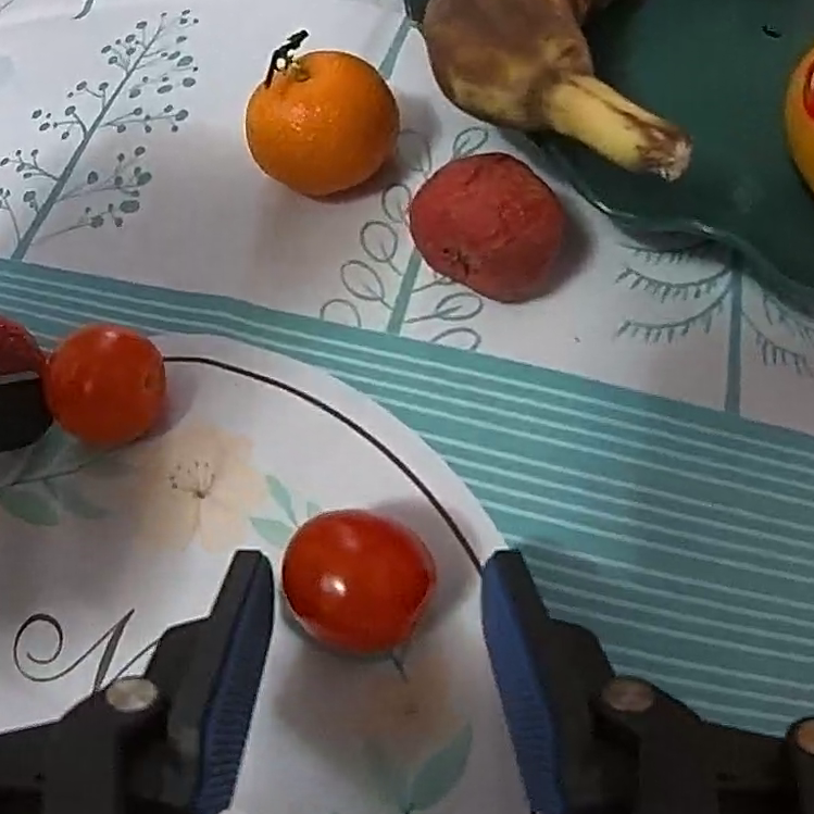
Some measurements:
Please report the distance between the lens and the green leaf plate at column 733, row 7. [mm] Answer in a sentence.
The camera sees the green leaf plate at column 733, row 7 at a depth of 181 mm.
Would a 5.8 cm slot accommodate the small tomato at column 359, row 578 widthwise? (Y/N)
Y.
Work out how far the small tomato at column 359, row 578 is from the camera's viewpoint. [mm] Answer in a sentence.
The small tomato at column 359, row 578 appears at a camera distance of 111 mm.
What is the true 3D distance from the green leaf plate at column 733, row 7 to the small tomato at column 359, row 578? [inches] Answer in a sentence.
distance from the green leaf plate at column 733, row 7 to the small tomato at column 359, row 578 is roughly 8.8 in
